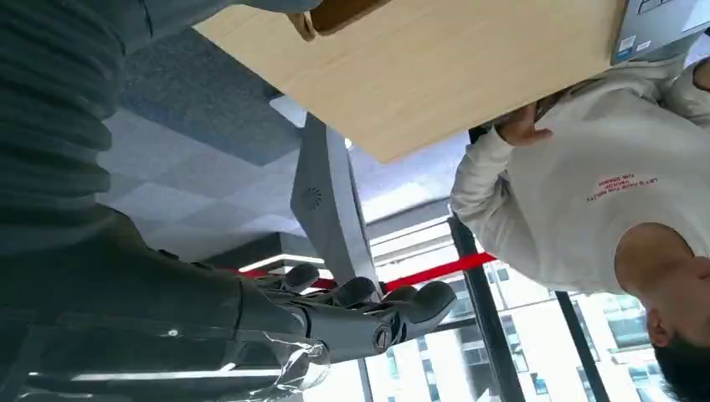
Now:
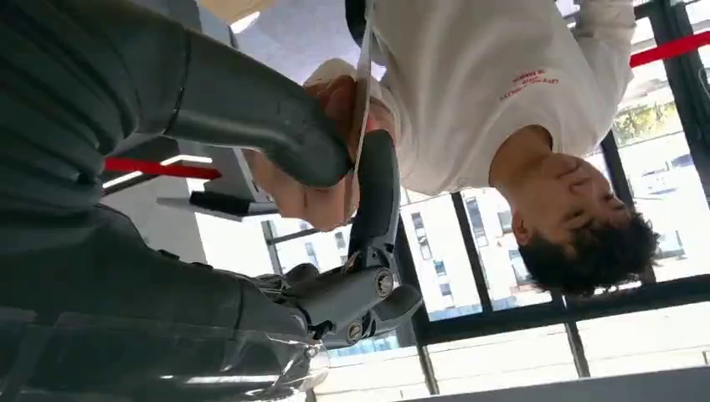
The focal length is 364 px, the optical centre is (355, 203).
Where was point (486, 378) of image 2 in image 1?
out of view
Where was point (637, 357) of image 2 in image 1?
out of view
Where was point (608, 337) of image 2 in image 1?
out of view
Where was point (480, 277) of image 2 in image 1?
[593, 401]
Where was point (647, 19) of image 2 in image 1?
out of view
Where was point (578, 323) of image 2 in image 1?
out of view
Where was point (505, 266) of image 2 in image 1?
[628, 388]
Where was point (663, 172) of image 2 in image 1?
out of view
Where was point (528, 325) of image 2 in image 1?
out of view
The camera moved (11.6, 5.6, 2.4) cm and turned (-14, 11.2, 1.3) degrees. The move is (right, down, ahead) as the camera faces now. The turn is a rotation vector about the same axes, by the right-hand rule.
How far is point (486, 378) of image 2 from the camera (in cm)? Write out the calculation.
Same point in image 1: out of view, so can't triangulate
Depth ~ 351.0 cm
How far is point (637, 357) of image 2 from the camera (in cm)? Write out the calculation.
Same point in image 1: out of view, so can't triangulate
Depth ~ 309.5 cm
